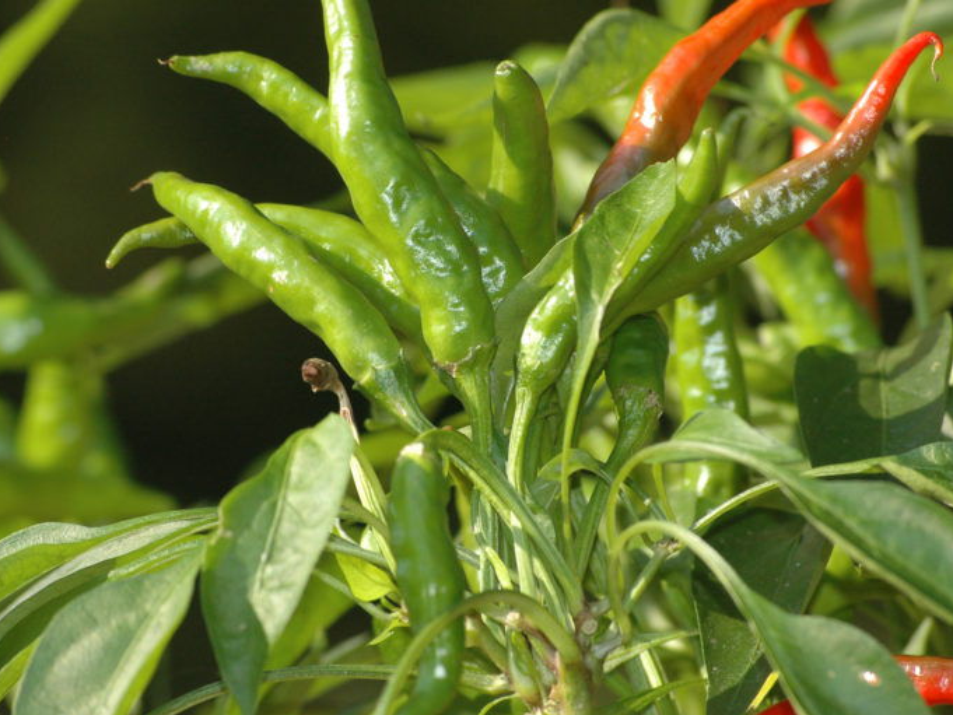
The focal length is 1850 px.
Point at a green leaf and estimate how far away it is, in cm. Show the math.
Position in the image: (270, 551)
Edge pixels: (223, 677), (332, 414)
Span in pixels = sqrt((332 - 223)^2 + (677 - 414)^2) = 285 px
Physical span ≈ 4.3 cm
Depth = focal length * physical span / span in pixels = 1850 * 4.3 / 285 = 27.9 cm
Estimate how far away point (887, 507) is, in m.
0.280
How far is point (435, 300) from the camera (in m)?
0.323
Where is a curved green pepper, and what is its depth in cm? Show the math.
Position in the image: (321, 242)
Edge pixels: (128, 231), (402, 284)
Span in pixels = sqrt((402 - 128)^2 + (284 - 231)^2) = 279 px
Physical span ≈ 5.2 cm
Depth = focal length * physical span / span in pixels = 1850 * 5.2 / 279 = 34.5 cm
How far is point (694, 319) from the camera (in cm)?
41.1
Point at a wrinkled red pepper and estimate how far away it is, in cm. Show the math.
Position in the image: (780, 192)
Edge pixels: (612, 321), (942, 49)
Span in pixels = sqrt((942 - 612)^2 + (321 - 49)^2) = 428 px
Physical span ≈ 7.7 cm
Depth = focal length * physical span / span in pixels = 1850 * 7.7 / 428 = 33.3 cm
